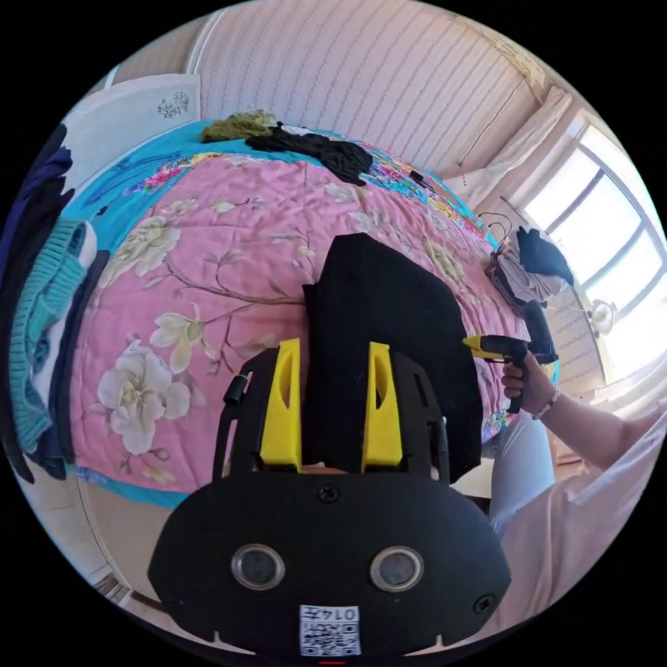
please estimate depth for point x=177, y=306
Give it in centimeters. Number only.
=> 20.9
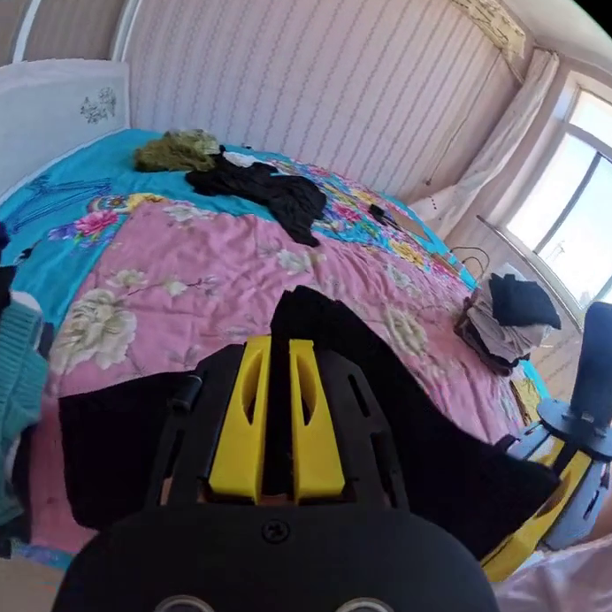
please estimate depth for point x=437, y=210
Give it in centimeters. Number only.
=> 208.8
